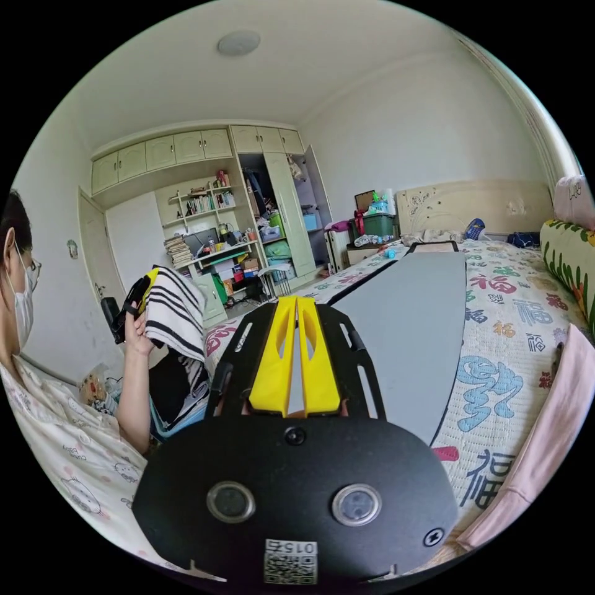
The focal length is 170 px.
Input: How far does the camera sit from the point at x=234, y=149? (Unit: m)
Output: Depth: 1.904 meters.
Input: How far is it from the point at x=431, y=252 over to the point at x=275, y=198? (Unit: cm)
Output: 226.8 centimeters
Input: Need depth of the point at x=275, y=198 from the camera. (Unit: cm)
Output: Looks like 242.8 centimeters.
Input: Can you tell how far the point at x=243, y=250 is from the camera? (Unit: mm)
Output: Around 2505 millimeters.
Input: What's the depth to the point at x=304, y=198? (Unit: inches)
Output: I'd estimate 113.2 inches.
